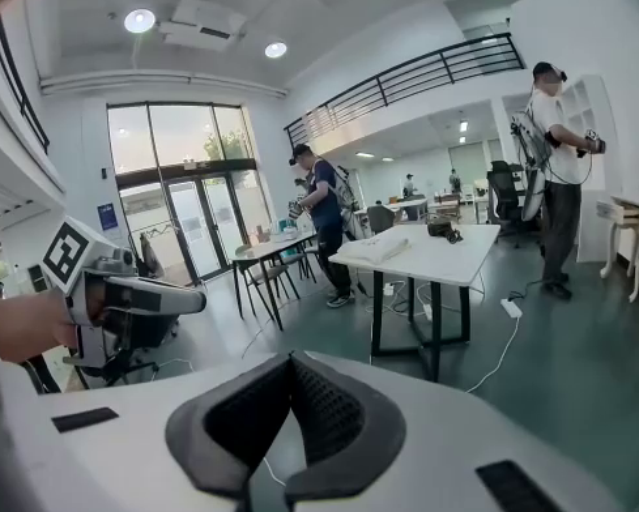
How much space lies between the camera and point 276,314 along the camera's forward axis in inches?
69.12

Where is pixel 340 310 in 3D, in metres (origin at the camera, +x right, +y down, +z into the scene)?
(0.214, 0.541, 1.942)

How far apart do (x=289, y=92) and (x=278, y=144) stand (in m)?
1.811

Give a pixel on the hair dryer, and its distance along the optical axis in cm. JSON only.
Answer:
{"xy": [443, 231], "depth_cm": 94.4}

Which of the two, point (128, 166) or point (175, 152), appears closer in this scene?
point (128, 166)

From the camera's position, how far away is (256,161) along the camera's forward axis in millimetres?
4972

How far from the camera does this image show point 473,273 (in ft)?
1.845

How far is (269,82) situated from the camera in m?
4.492

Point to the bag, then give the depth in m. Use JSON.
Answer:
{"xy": [382, 250], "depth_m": 0.895}

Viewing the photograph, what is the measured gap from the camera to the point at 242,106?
456.1cm

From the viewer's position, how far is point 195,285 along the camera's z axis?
3791 millimetres

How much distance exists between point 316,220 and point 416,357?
1.405m

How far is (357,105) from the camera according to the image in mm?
4173

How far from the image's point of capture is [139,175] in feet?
9.273

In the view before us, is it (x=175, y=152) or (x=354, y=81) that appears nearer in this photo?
(x=175, y=152)

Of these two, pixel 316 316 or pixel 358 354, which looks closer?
pixel 358 354

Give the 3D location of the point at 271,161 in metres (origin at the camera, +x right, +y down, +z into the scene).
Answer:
(-1.339, -2.727, 5.176)

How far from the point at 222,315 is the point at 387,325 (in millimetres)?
1980

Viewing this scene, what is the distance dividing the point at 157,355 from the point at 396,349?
2288 mm
